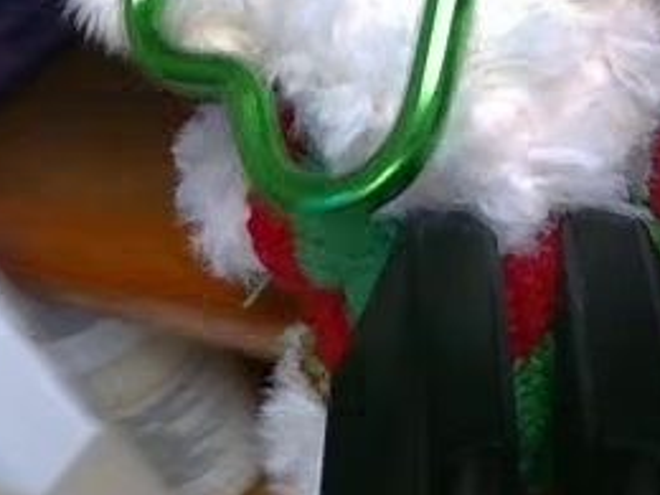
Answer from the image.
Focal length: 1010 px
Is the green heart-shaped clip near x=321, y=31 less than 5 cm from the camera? no
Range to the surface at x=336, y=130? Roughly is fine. I'd say 10 cm.
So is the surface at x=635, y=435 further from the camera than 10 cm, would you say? no
